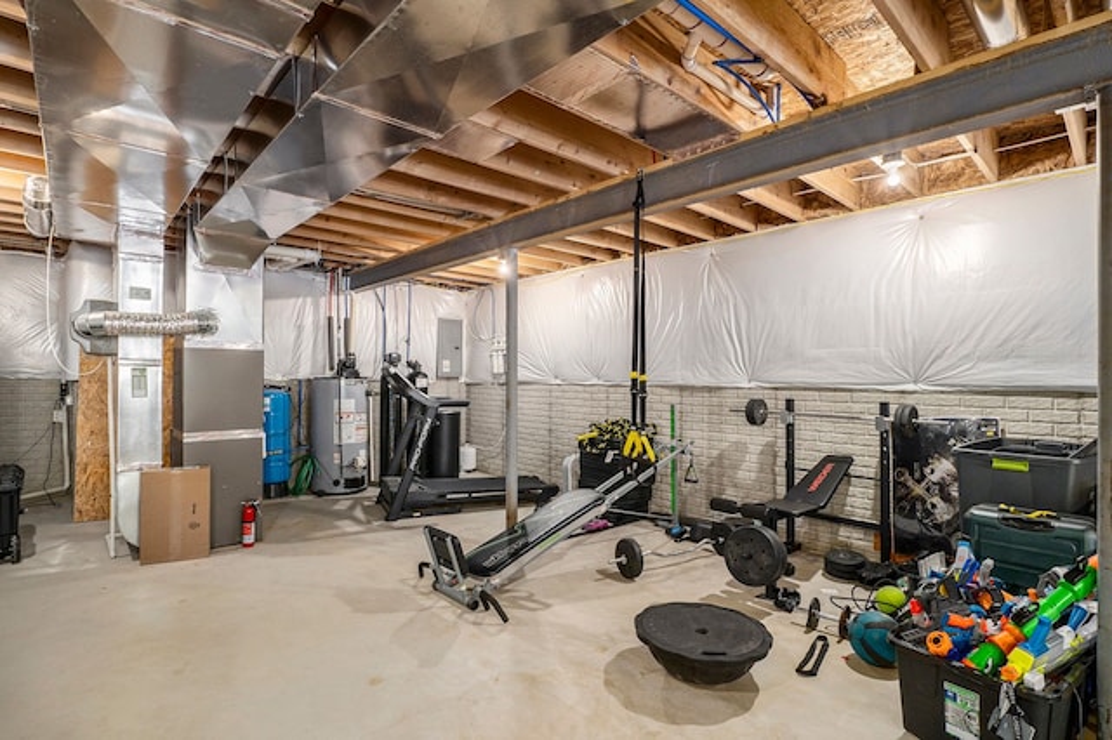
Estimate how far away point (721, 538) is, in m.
3.561
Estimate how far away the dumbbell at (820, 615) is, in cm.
293.8
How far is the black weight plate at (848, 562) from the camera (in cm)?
361.3
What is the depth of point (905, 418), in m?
3.527
